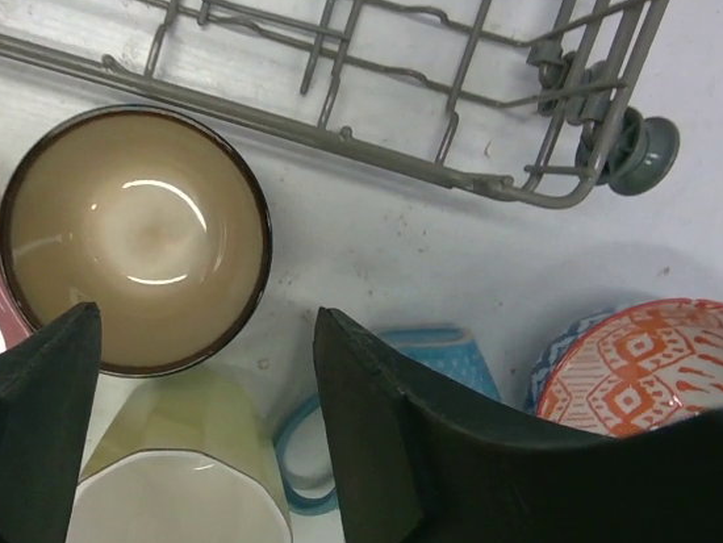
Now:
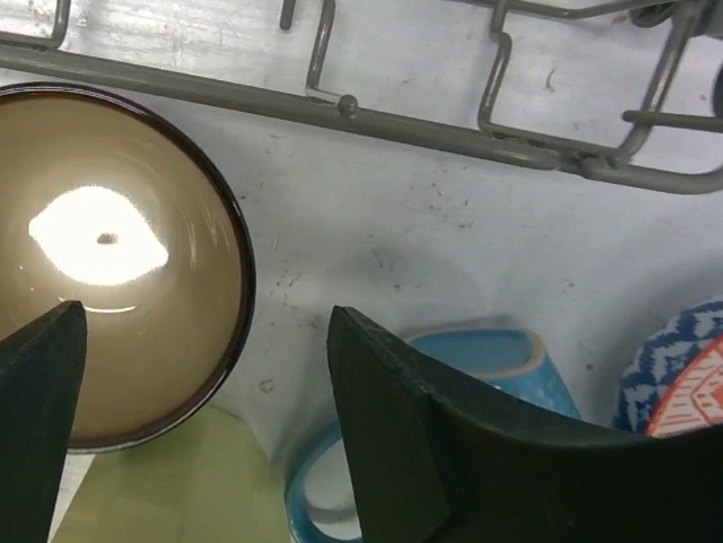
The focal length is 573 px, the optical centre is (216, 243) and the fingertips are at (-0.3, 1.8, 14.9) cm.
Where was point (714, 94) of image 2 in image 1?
[575, 158]
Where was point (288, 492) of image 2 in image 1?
[276, 455]
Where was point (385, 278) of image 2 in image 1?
[362, 285]
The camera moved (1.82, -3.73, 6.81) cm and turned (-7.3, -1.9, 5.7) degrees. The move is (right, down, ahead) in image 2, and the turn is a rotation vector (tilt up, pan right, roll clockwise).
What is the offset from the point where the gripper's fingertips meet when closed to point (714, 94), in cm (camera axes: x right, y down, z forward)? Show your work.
Match in image 1: (575, 158)
Lens distortion: small
Without the rotation = (575, 158) rotated by (7.3, 1.9, -5.7) degrees = (600, 40)
Parallax in x = 600 - 714 = -114 px
Pixels from centre = 600 - 216 = 384 px
Depth = (focal length × move right - pixels from centre × move ahead) / parallax = (573 × 1.82 - 384 × 6.81) / (-114) = (1042.86 - 2615.04) / (-114) = -1572.18 / (-114) = 13.8 cm
Right of the camera ≈ 12.2 cm
Down from the camera ≈ -3.7 cm
Offset = (right, down, depth) - fingertips = (12.2, -3.7, 13.8) - (-0.3, 1.8, 14.9) = (12.5, -5.5, -1.1) cm
Between the fingers? no
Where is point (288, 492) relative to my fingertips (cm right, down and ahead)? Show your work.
Match in image 1: (276, 455)
Lens distortion: small
Without the rotation = (276, 455) rotated by (7.3, 1.9, -5.7) degrees = (309, 369)
Parallax in y = 369 - 492 = -123 px
Pixels from centre = 369 - 243 = 126 px
Depth = (focal length × move down - pixels from centre × move ahead) / parallax = (573 × (-3.73) - 126 × 6.81) / (-123) = (-2137.29 - 858.06) / (-123) = -2995.35 / (-123) = 24.4 cm
Right of the camera = (x - centre x) × depth / focal length = (288 - 216) × 24.4 / 573 = 3.1 cm
Down from the camera = (y - centre y) × depth / focal length = (492 - 243) × 24.4 / 573 = 10.6 cm
Offset = (right, down, depth) - fingertips = (3.1, 10.6, 24.4) - (-0.3, 1.8, 14.9) = (3.4, 8.8, 9.5) cm
Between the fingers? no
